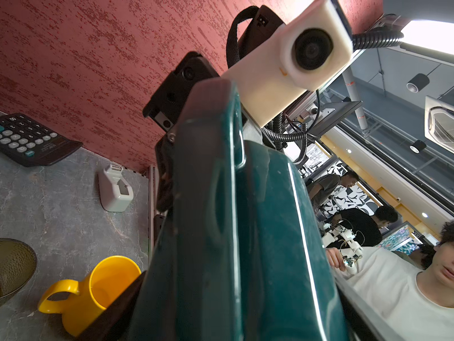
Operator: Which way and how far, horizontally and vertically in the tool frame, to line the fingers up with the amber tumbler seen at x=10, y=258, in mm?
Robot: 316 mm to the left, 136 mm down
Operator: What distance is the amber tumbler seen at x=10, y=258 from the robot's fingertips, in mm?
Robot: 365 mm
